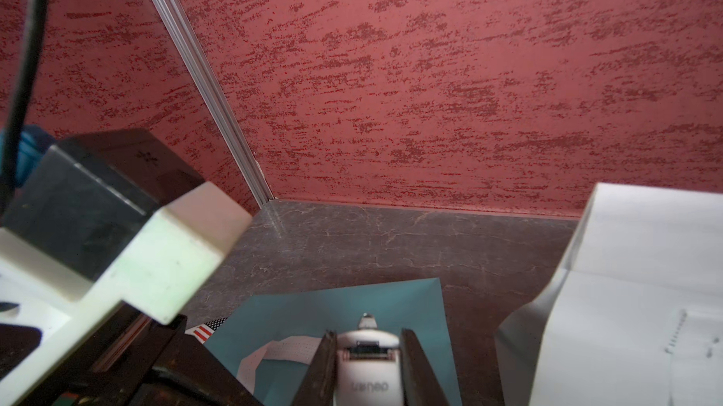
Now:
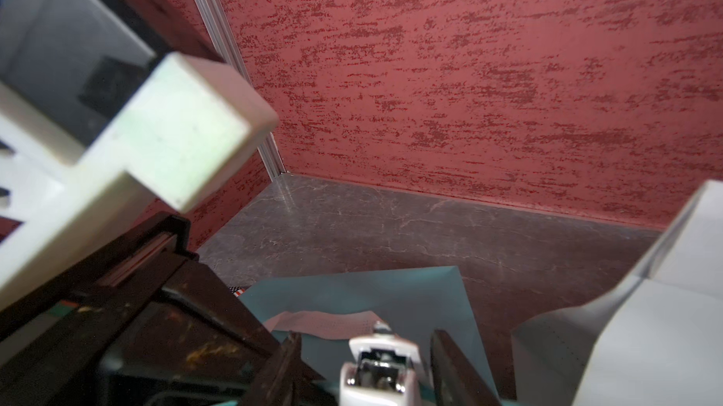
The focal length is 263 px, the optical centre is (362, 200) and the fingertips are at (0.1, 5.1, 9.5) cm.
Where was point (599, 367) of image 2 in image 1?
[550, 351]
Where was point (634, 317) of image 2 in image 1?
[568, 305]
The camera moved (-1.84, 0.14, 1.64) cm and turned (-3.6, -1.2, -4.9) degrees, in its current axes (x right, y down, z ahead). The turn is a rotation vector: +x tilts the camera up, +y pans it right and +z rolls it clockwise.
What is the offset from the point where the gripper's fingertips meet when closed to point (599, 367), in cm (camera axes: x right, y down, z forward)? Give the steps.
Same point in image 1: (550, 351)
Lens distortion: small
With the camera's turn undone = (550, 351) rotated by (3.6, 1.2, 4.9) degrees = (539, 347)
Disparity in x = 539 - 599 = -60 px
Pixels from centre = 539 - 362 = 177 px
Depth = (focal length * move right - pixels from centre * move ahead) / disparity = (263 * (-1.84) - 177 * 1.64) / (-60) = (-483.92 - 290.28) / (-60) = -774.2 / (-60) = 12.9 cm
Right of the camera: about 11.7 cm
Down from the camera: about 7.7 cm
From the fingertips = (right, down, depth) - fingertips = (11.7, 7.7, 12.9) - (0.1, 5.1, 9.5) = (11.6, 2.6, 3.4) cm
Between the fingers? no
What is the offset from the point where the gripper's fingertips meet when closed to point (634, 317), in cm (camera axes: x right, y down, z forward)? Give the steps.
Same point in image 1: (568, 305)
Lens distortion: small
With the camera's turn undone = (568, 305) rotated by (3.6, 1.2, 4.9) degrees = (563, 305)
Disparity in x = 563 - 634 = -71 px
Pixels from centre = 563 - 362 = 201 px
Depth = (focal length * move right - pixels from centre * move ahead) / disparity = (263 * (-1.84) - 201 * 1.64) / (-71) = (-483.92 - 329.64) / (-71) = -813.56 / (-71) = 11.5 cm
Right of the camera: about 11.9 cm
Down from the camera: about 4.8 cm
From the fingertips = (right, down, depth) - fingertips = (11.9, 4.8, 11.5) - (0.1, 5.1, 9.5) = (11.8, -0.3, 2.0) cm
Between the fingers? no
